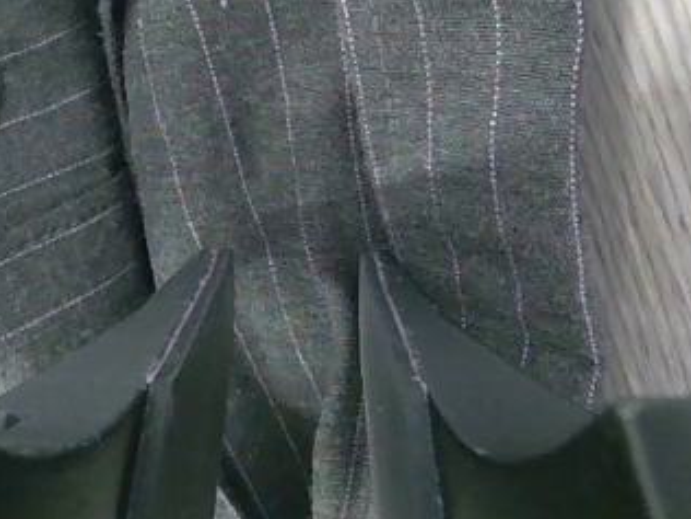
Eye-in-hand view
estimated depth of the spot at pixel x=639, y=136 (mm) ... 115
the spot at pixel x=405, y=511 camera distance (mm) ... 82
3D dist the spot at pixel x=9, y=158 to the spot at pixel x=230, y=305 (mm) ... 49
